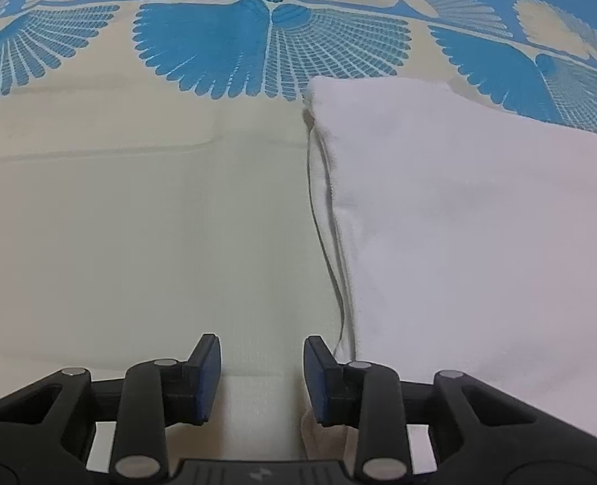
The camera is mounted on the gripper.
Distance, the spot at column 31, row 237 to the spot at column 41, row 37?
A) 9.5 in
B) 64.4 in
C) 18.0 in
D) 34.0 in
A
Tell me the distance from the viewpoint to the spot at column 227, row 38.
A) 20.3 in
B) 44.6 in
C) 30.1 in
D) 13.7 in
D
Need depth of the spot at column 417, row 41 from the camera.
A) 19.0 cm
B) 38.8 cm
B
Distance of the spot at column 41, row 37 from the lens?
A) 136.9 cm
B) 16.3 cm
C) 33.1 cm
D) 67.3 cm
C
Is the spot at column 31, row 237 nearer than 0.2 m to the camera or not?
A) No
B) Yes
A
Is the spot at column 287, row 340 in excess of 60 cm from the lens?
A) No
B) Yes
A
